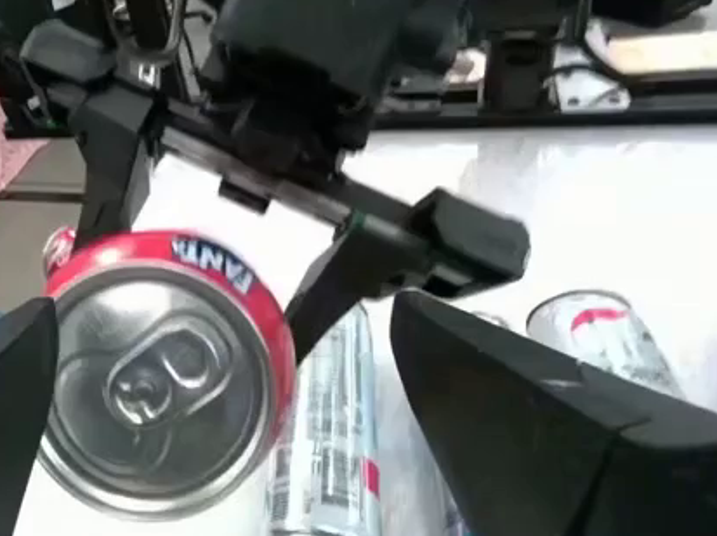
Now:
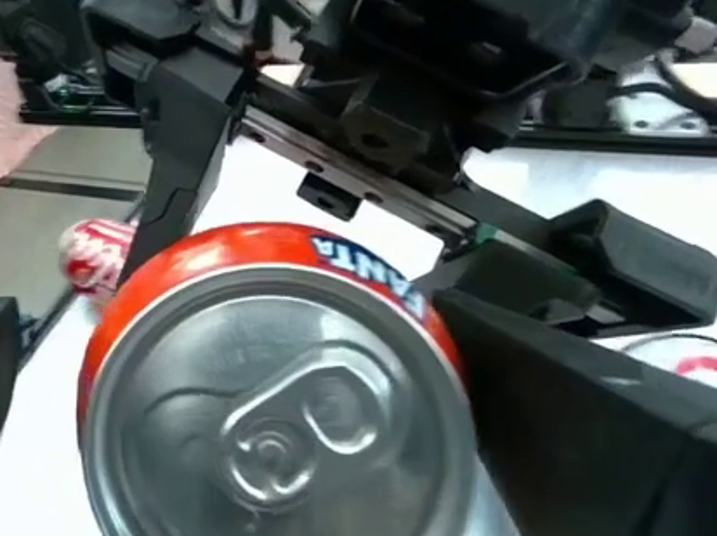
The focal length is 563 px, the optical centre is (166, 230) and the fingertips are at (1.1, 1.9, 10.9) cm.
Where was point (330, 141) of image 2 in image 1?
[233, 152]
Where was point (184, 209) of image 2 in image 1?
[114, 216]
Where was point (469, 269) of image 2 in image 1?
[339, 249]
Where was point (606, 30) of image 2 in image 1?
[390, 71]
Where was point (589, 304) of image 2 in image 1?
[430, 271]
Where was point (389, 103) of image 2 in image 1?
[266, 122]
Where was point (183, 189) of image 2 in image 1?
[111, 201]
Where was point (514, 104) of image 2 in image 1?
[362, 117]
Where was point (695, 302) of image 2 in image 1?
[504, 264]
